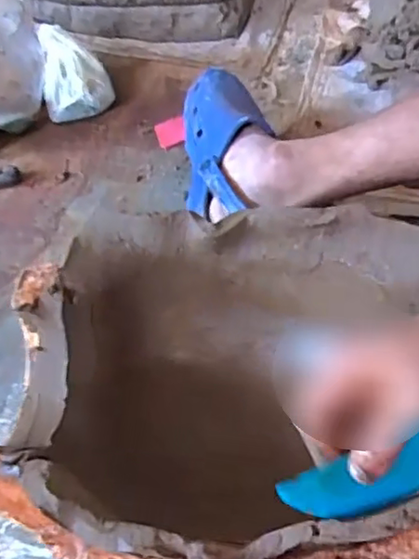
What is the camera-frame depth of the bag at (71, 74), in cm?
85.1
